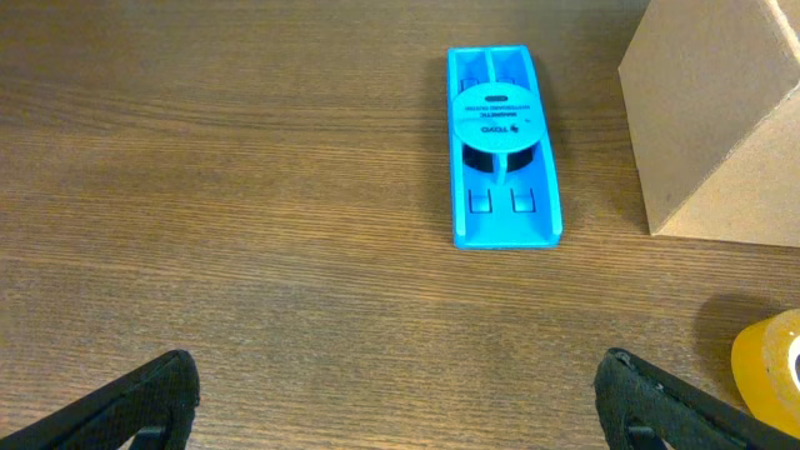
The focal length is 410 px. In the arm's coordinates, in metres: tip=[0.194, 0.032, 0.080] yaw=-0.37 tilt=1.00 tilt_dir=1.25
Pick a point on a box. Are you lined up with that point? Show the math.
Box: pixel (709, 69)
Going straight down, the gripper lands at: (413, 416)
Error right in the image ≈ 0.131 m
Error up in the image ≈ 0.127 m
Image right, in the arm's axes = (cos(yaw), sin(yaw)) = (cos(-0.37), sin(-0.37)) = (0.932, -0.362)
Image up, in the arm's axes = (-sin(yaw), cos(yaw)) = (0.362, 0.932)
Move = error right · image right + error up · image up = 0.131 · (0.932, -0.362) + 0.127 · (0.362, 0.932) = (0.168, 0.071) m
Target = tip + move = (0.194, 0.032) + (0.168, 0.071) = (0.362, 0.103) m
Distance to move = √(0.168² + 0.071²) = 0.182 m
Lined up (within 0.02 m)? 0.182 ≥ 0.02, so no
